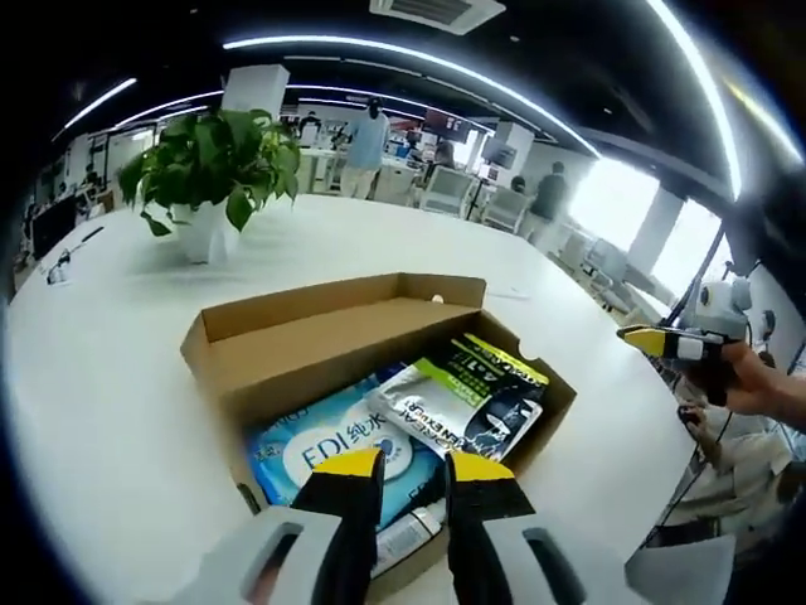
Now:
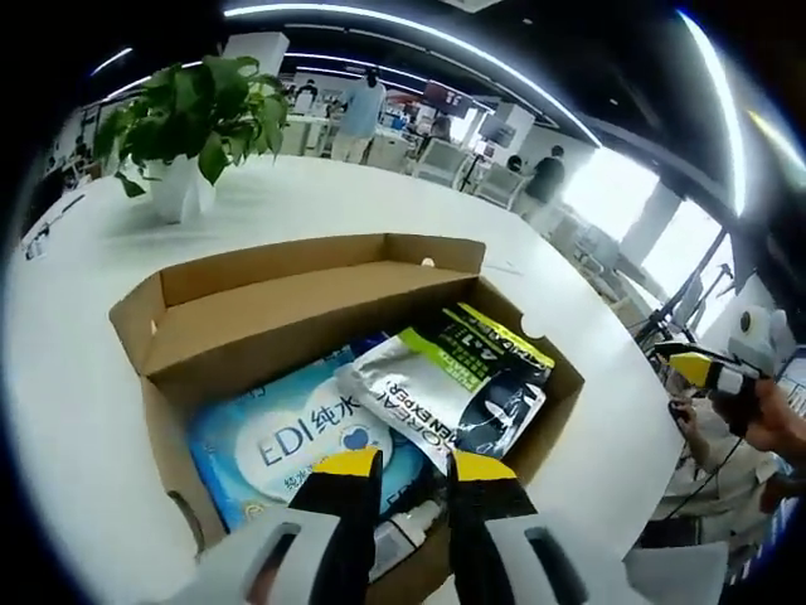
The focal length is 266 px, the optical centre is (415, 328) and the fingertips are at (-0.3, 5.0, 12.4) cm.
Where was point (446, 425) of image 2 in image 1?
[454, 433]
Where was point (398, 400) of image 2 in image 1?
[416, 415]
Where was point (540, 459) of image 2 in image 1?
[534, 458]
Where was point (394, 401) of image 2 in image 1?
[413, 416]
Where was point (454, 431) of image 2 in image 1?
[460, 438]
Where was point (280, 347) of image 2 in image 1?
[321, 376]
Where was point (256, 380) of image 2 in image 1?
[299, 402]
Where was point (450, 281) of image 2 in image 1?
[456, 316]
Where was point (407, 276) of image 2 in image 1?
[420, 313]
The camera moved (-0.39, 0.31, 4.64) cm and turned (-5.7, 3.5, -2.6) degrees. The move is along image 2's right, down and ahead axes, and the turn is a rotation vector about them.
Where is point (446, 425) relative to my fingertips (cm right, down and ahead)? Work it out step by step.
Match in image 1: (454, 433)
Lens distortion: too large to triangulate
Estimated depth: about 15.9 cm
Right of the camera: about 2.0 cm
Down from the camera: about 6.1 cm
From the fingertips = (right, down, depth) - fingertips = (2.0, 6.1, 15.9) - (-0.3, 5.0, 12.4) = (2.3, 1.1, 3.5) cm
Is that point where the fingertips would close? no
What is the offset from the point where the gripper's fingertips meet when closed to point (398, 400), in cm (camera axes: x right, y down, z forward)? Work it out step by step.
Match in image 1: (416, 415)
Lens distortion: too large to triangulate
Estimated depth: about 16.7 cm
Right of the camera = (x - centre x) * depth / focal length = (398 - 415) * 16.7 / 266 = -1.1 cm
Down from the camera = (y - centre y) * depth / focal length = (400 - 328) * 16.7 / 266 = 4.5 cm
From the fingertips = (right, down, depth) - fingertips = (-1.1, 4.5, 16.7) - (-0.3, 5.0, 12.4) = (-0.8, -0.5, 4.3) cm
Is that point where the fingertips would close? no
